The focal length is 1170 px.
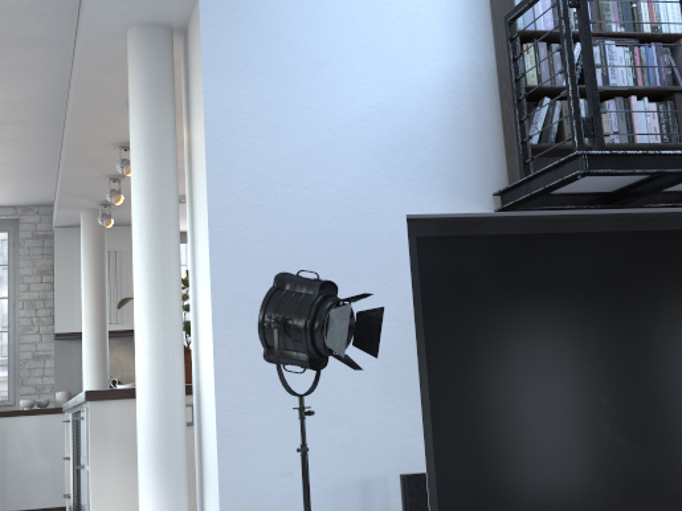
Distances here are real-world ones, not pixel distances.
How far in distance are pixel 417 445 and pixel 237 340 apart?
979 mm

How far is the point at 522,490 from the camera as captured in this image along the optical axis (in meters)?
5.83

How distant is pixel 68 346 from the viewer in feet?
40.4

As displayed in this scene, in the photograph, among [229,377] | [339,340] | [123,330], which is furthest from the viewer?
[123,330]

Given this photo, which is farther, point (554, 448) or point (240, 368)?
point (554, 448)

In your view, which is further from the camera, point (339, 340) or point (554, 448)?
point (554, 448)

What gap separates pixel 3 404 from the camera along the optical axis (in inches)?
481

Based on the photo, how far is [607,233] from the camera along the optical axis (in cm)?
614

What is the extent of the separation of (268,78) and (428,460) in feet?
6.51

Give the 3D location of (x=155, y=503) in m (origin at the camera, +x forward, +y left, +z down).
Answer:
(5.68, 0.87, 1.16)

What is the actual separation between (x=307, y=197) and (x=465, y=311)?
985mm

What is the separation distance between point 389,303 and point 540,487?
117 centimetres

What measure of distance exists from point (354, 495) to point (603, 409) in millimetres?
1388

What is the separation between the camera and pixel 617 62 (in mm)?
5881

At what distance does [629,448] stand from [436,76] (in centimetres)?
210

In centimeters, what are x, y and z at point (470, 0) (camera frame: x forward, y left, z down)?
(601, -68, -132)

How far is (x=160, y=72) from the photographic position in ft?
19.6

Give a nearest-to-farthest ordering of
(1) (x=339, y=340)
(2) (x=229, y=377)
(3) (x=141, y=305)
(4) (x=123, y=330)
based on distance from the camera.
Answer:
(1) (x=339, y=340)
(2) (x=229, y=377)
(3) (x=141, y=305)
(4) (x=123, y=330)

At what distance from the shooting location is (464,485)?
5755 mm

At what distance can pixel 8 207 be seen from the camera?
12380mm

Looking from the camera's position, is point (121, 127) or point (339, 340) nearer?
point (339, 340)

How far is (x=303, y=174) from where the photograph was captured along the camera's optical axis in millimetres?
5648

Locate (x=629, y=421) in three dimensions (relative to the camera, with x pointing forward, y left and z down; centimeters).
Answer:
(602, -145, 83)
